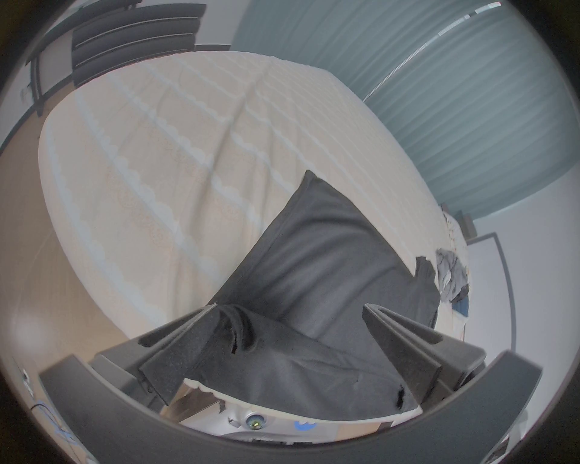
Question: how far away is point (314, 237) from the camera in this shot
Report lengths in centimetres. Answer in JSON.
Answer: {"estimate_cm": 21.2}

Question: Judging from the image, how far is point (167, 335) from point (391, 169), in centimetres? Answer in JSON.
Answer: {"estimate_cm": 71.6}

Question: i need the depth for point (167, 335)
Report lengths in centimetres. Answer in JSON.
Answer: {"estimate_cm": 5.0}

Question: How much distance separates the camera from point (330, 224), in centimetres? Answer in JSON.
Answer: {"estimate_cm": 23.2}

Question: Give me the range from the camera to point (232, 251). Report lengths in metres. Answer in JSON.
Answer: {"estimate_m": 0.159}

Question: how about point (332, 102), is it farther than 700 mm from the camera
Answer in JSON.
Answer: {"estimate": false}

